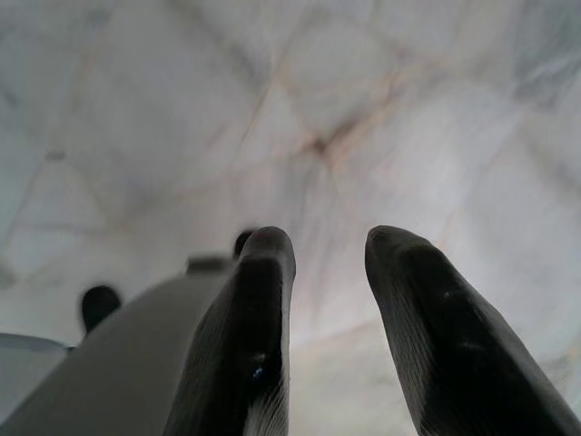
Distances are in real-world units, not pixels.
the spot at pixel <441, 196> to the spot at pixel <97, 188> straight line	61.2 cm
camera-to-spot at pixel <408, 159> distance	65.1 cm
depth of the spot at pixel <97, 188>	64.9 cm
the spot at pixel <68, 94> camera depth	65.1 cm
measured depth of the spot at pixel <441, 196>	65.3 cm
